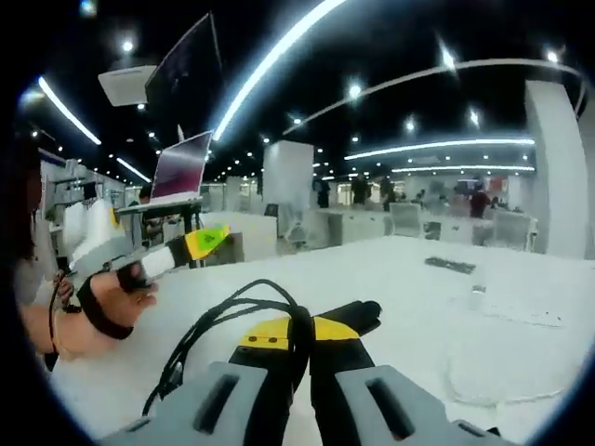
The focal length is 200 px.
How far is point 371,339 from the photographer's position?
199 millimetres

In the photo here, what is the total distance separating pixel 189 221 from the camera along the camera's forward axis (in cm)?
69.5

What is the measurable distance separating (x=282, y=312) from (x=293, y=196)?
422.0cm

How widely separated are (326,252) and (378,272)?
242 mm

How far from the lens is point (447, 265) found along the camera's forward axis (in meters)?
0.424

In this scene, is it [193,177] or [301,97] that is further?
[301,97]

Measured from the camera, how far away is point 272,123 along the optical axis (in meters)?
3.799

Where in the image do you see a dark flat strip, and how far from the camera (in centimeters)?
(451, 265), 42.4 centimeters

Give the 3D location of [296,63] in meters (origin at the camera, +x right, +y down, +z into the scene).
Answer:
(-0.184, -2.212, 2.063)

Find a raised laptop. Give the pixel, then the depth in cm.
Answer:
(181, 167), 58.6 cm

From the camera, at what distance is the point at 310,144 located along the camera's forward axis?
16.048 feet

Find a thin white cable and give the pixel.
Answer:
(522, 400)

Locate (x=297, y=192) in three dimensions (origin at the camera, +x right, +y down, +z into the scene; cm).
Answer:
(-26.2, -70.2, 449.4)

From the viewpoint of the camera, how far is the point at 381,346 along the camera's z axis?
184 mm

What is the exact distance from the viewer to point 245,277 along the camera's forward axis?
41.6 cm

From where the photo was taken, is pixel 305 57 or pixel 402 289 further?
pixel 305 57

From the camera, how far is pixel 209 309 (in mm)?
258

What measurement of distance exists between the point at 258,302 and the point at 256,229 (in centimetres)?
177.4

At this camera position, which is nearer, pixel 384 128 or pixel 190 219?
pixel 190 219

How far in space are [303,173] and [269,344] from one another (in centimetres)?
473.2

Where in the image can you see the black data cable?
[232, 311]
